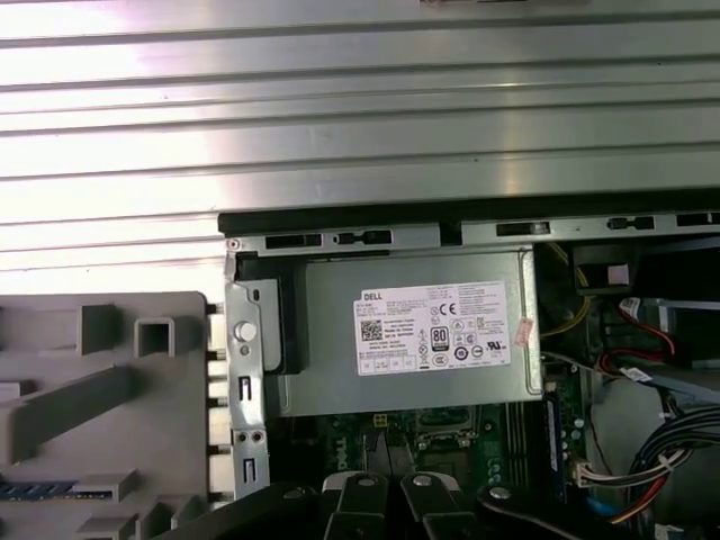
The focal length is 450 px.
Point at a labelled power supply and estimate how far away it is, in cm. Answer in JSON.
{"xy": [416, 339], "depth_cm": 22.4}
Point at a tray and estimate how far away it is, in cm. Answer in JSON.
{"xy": [102, 394], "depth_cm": 33.0}
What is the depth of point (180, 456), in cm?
36.8
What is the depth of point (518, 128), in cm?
39.1
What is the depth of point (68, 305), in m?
0.369
